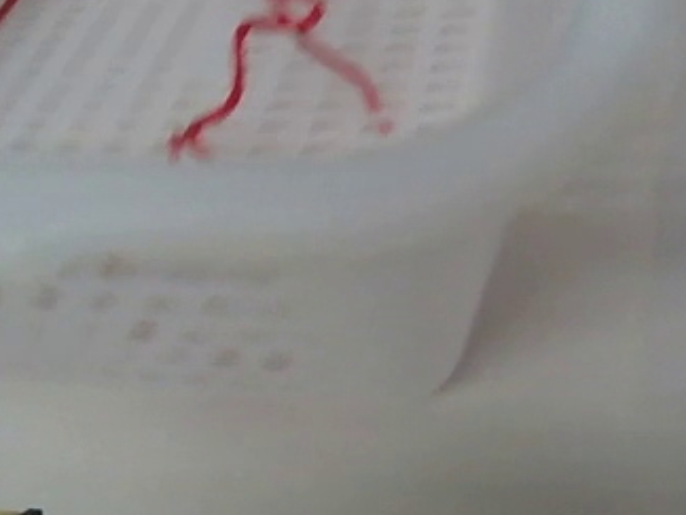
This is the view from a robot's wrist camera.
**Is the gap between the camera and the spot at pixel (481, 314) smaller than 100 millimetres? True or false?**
False.

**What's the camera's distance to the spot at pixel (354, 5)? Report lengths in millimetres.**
281 millimetres.

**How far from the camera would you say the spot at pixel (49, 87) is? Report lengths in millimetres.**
281 millimetres.

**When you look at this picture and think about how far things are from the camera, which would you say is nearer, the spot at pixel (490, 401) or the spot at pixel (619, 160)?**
The spot at pixel (490, 401).

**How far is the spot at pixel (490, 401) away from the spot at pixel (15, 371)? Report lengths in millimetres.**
113 millimetres.

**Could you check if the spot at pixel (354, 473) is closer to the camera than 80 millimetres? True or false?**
False.

